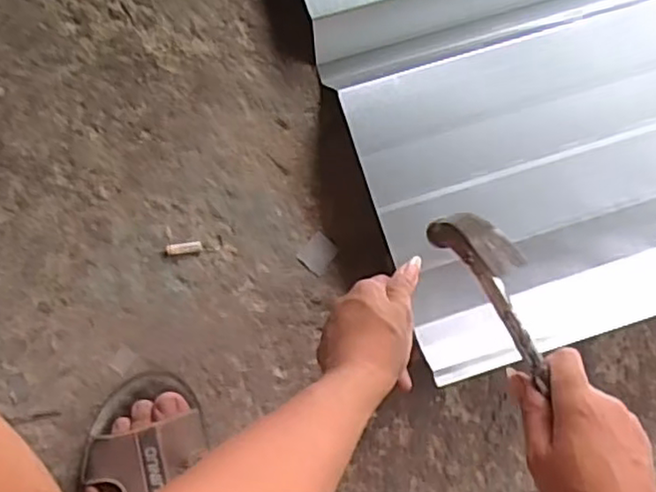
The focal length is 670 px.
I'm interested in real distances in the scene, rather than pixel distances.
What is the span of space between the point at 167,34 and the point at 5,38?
15.0 cm

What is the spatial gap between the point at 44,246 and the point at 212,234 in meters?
0.150

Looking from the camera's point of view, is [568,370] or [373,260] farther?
[373,260]

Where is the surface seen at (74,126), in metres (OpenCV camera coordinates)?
(-0.232, -0.109, 0.614)

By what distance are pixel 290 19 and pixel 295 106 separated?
0.084m

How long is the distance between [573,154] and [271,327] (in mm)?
313

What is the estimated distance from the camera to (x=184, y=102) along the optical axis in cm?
62.7

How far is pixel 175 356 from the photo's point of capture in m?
0.588

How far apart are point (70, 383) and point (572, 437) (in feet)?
1.344

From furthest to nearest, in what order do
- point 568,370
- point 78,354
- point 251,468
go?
point 78,354
point 568,370
point 251,468

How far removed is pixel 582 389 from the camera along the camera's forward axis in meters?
0.446

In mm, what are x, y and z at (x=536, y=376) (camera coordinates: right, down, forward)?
(145, 91, 469)

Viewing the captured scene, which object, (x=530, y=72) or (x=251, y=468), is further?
(x=530, y=72)

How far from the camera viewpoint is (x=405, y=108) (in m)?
0.598

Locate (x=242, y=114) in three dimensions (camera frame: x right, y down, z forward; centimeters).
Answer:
(-8.0, -12.3, 62.8)

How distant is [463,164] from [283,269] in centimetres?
18.7

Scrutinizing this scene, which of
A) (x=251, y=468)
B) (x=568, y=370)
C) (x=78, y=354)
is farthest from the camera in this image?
(x=78, y=354)

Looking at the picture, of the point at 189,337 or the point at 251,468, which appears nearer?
the point at 251,468

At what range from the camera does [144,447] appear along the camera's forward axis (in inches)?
20.87

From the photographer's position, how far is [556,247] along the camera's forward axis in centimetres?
59.0

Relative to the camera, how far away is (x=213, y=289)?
604mm

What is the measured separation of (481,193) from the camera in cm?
60.5

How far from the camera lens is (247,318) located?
1.969ft
